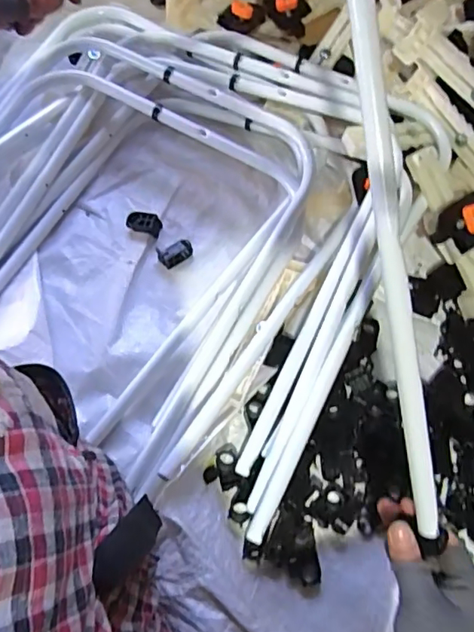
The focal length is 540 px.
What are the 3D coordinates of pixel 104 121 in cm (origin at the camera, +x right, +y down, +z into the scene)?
(-17.6, -25.8, 71.6)

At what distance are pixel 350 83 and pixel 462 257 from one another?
26.8 cm

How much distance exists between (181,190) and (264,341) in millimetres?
267

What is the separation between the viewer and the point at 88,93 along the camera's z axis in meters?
0.701

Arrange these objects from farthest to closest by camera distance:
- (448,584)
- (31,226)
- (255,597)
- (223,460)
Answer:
(31,226) > (223,460) > (255,597) > (448,584)

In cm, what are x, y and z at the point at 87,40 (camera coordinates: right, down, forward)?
(-19.7, -36.5, 71.2)

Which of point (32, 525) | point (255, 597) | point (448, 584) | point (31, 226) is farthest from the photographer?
point (31, 226)

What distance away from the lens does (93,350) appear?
0.630m

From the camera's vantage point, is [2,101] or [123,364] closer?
[123,364]

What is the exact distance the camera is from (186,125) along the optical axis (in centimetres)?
66.0

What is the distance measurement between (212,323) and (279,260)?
105mm

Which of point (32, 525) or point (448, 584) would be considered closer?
point (32, 525)

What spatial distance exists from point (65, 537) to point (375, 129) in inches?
11.21

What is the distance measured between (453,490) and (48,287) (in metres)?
0.521

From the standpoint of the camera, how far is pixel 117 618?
0.387 m

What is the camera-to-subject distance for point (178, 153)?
746mm

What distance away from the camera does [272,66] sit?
2.299 ft

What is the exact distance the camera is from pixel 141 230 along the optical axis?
0.685 metres

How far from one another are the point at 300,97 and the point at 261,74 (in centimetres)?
6.8

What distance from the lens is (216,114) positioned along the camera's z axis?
0.728 m

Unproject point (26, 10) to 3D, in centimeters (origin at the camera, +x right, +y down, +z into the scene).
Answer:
(-14.9, -21.7, 38.1)

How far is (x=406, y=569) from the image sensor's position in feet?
1.284

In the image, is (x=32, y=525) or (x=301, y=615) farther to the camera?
(x=301, y=615)
